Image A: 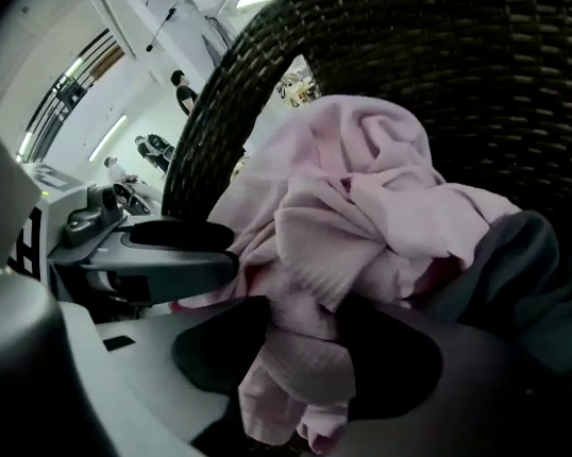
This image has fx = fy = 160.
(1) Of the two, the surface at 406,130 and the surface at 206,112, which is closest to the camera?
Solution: Looks like the surface at 406,130.
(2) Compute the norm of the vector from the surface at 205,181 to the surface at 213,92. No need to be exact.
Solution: Approximately 10cm.
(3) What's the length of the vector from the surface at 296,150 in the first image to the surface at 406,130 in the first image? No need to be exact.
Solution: Approximately 8cm.
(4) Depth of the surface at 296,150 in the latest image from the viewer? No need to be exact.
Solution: It's 10cm away.
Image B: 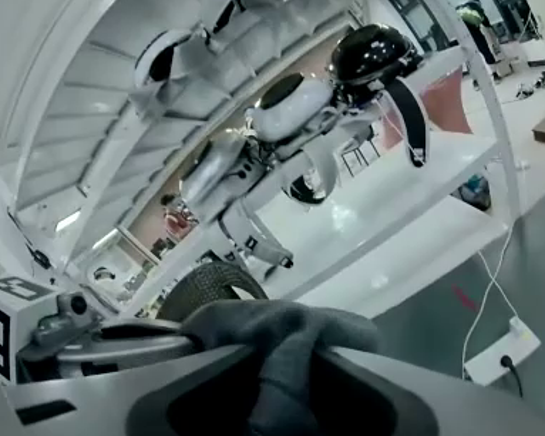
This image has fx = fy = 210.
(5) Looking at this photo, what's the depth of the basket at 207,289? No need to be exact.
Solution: Somewhere near 70cm.
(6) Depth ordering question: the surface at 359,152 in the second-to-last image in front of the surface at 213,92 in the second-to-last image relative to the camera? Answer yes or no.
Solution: Yes
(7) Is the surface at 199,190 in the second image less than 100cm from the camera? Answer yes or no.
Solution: Yes
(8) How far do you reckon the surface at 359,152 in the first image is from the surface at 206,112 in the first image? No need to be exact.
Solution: It comes to 16cm.
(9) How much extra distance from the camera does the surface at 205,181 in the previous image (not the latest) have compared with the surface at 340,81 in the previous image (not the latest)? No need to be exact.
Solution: It's 8cm farther away.
